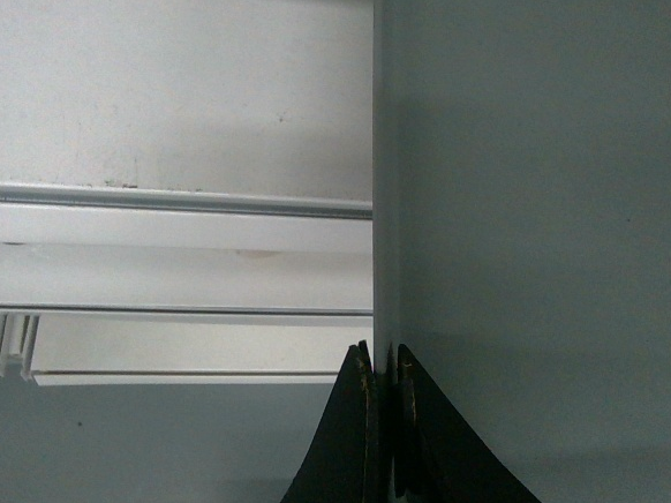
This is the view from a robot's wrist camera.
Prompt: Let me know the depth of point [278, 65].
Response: about 10.0 inches

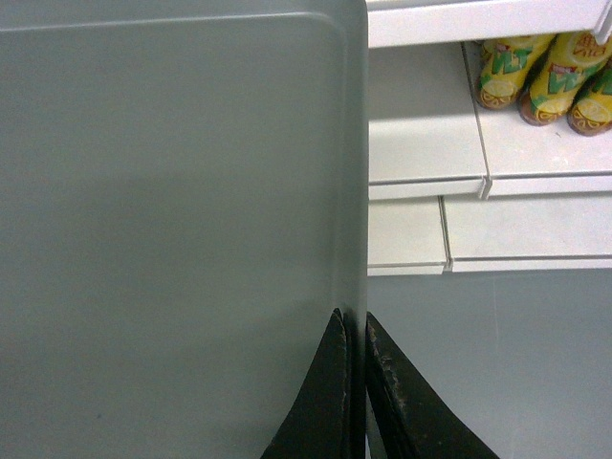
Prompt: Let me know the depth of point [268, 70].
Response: about 6.1 inches

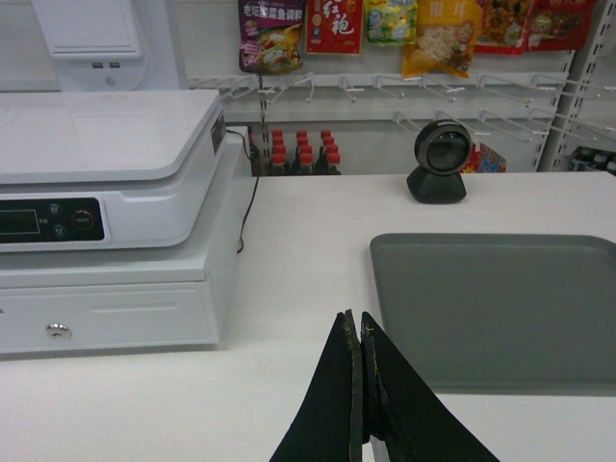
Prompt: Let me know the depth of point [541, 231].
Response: about 23.4 inches

